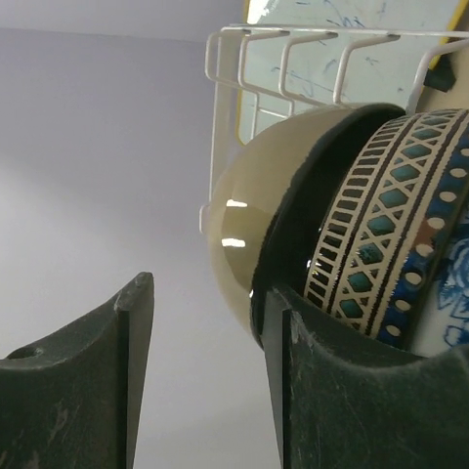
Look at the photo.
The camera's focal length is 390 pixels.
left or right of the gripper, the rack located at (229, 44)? Pretty sure it's right.
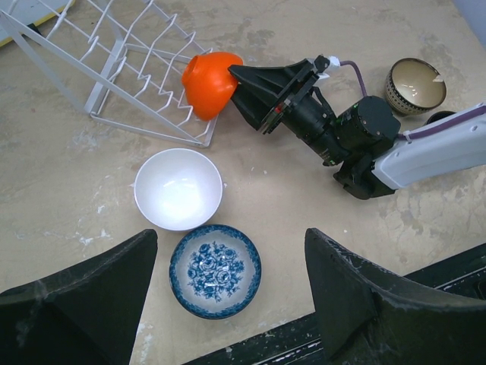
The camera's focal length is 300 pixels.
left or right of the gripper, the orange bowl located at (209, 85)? Pretty sure it's left.
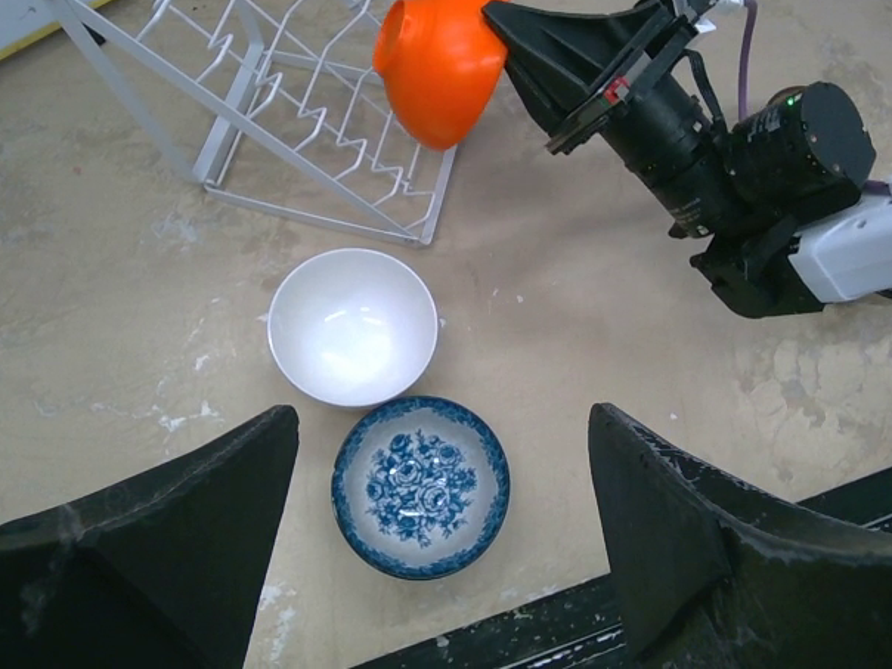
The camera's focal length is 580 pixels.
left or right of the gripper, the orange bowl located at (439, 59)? Pretty sure it's left.
